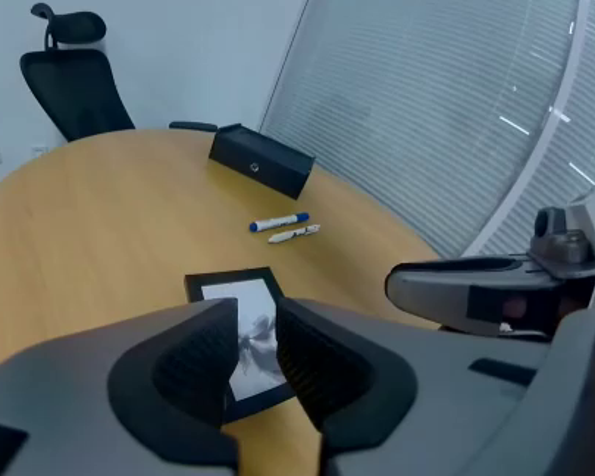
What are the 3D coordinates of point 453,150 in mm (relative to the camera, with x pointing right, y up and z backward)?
(564, 282, -684)

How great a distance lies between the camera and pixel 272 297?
0.928ft

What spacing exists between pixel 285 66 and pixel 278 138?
43.9 cm

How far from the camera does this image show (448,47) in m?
0.56

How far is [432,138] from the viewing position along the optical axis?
2.354 feet

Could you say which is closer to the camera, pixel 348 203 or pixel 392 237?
pixel 392 237

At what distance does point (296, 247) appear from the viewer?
0.40 metres

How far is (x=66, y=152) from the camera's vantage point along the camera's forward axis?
29.2cm

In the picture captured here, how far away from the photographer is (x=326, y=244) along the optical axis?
0.45 metres

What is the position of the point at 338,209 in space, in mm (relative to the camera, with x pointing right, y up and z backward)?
(116, 78, -620)

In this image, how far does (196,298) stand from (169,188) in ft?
0.80

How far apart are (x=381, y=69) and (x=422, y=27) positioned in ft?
0.81

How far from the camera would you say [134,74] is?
736 millimetres

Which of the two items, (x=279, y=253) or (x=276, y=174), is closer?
(x=279, y=253)

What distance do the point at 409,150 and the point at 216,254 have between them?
810 mm

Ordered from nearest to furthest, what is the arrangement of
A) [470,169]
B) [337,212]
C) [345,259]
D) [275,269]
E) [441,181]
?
[275,269] → [345,259] → [337,212] → [470,169] → [441,181]

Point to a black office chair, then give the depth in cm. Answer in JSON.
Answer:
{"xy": [78, 97], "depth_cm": 48.7}

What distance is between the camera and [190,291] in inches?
9.20
